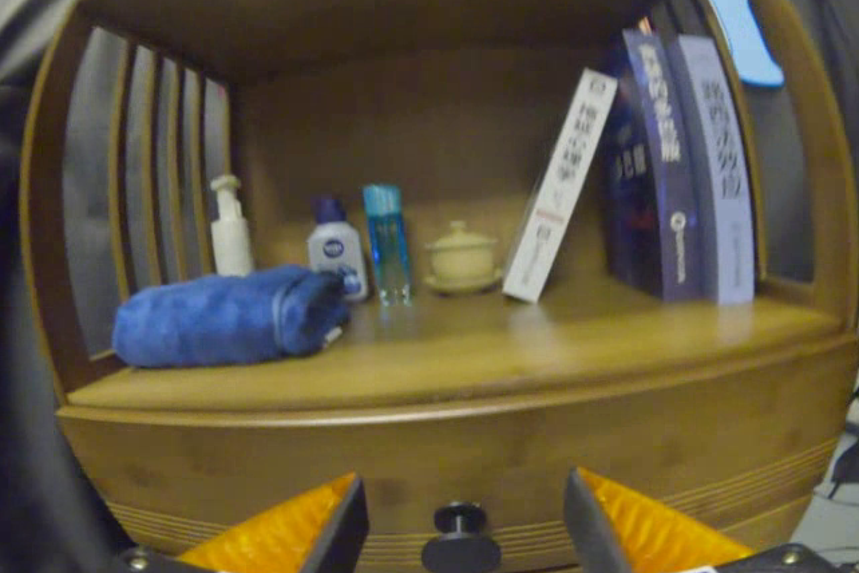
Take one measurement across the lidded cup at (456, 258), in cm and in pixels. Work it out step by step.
Real size ~ 6.8 cm
Edges: (428, 258), (495, 258)
Apparent size = 495 - 428 = 67 px
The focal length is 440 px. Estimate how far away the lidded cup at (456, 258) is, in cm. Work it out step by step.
Depth = focal length * real size / apparent size = 440 * 6.8 / 67 = 44.7 cm
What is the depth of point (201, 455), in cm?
19.5
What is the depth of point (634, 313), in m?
0.299
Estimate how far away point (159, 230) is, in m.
0.340
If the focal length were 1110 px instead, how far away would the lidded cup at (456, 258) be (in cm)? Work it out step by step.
Depth = focal length * real size / apparent size = 1110 * 6.8 / 67 = 112.7 cm
